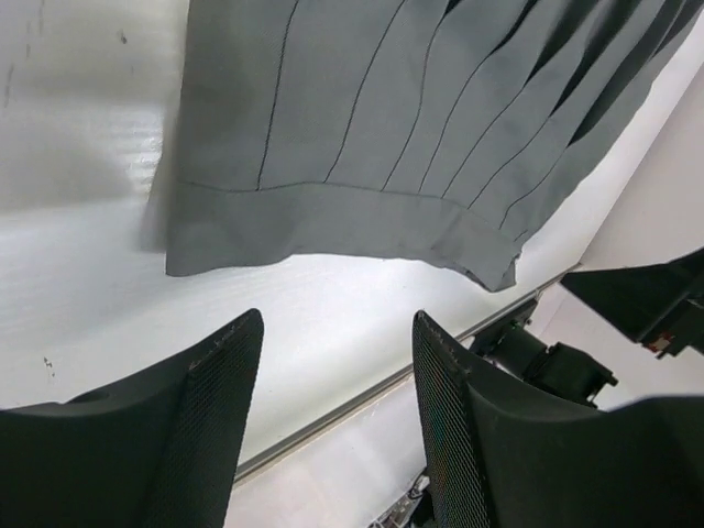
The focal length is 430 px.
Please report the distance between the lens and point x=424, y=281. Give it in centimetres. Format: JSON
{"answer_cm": 36.6}

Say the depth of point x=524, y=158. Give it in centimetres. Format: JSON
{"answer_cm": 29.5}

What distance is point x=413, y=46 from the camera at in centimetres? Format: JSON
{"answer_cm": 19.4}

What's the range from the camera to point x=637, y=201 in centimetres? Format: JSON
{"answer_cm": 71.1}

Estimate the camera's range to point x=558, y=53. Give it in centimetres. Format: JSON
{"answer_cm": 24.1}

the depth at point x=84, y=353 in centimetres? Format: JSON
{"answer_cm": 17.7}

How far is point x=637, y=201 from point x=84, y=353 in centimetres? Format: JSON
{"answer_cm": 80.6}

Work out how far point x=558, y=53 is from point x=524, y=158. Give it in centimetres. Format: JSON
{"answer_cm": 7.1}

